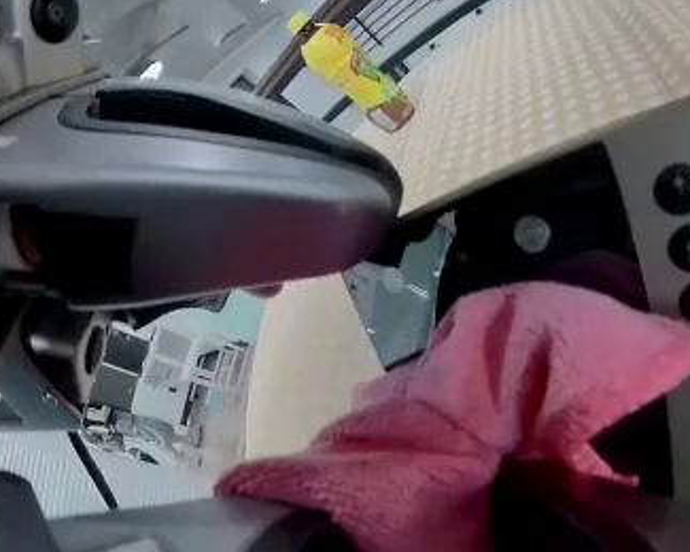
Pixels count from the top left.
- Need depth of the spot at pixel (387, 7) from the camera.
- Roughly 513.9 cm.
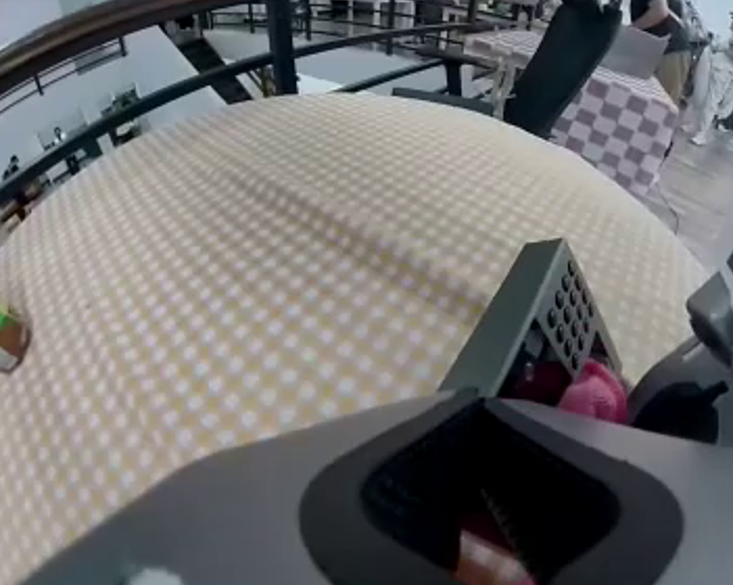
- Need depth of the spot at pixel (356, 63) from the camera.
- Roughly 336.1 cm.
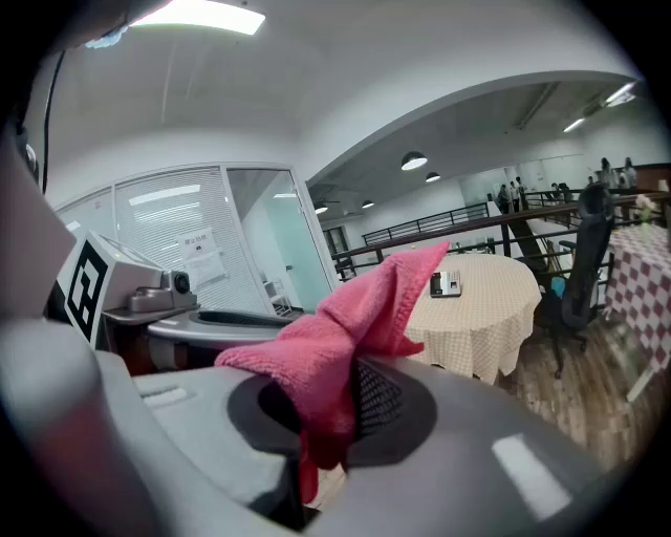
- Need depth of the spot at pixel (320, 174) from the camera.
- Roughly 216.7 cm.
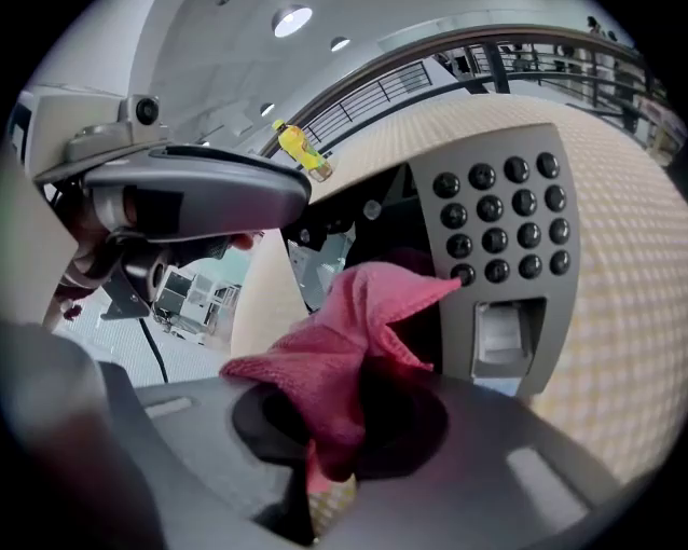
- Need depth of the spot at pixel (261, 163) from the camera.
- Roughly 7.7 cm.
